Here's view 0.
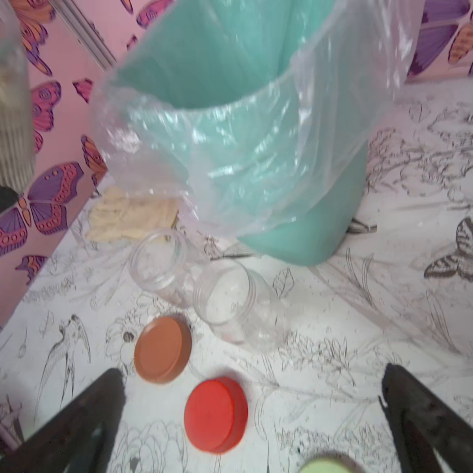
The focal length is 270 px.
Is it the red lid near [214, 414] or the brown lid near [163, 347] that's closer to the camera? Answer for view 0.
The red lid.
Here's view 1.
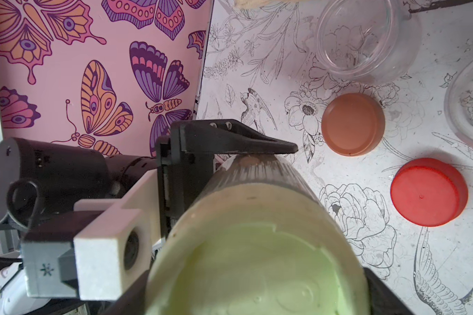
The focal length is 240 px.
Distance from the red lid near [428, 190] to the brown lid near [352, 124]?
113mm.
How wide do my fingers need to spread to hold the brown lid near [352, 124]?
83mm.
